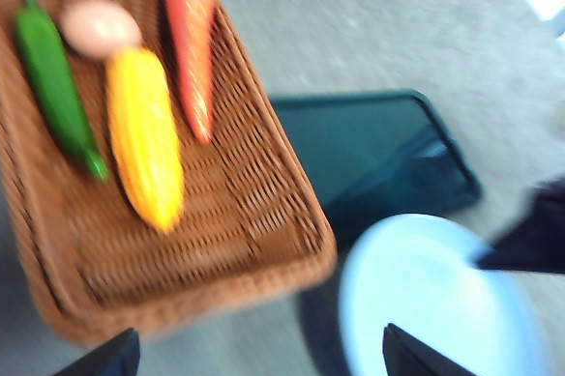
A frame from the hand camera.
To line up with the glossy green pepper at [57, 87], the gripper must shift left.
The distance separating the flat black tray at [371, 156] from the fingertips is 0.386 metres.
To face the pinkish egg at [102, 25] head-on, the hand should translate 0.124 metres to the left and 0.101 metres up.
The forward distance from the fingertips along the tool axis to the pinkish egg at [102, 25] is 0.266 metres.
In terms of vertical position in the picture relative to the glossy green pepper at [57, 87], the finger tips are further down.
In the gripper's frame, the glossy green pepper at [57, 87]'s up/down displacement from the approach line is 0.058 metres up.
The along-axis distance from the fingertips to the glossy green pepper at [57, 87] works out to 0.223 metres.
